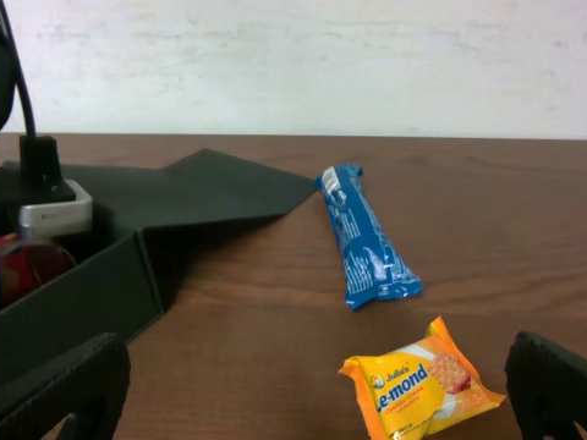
The hand-frame displacement from the fingertips to the yellow snack pack is sixty-four millimetres to the right, one hundred seventeen millimetres down and ninety-seven millimetres forward.
Distance from the fingertips to the packet near (x=379, y=275): two hundred twelve millimetres.
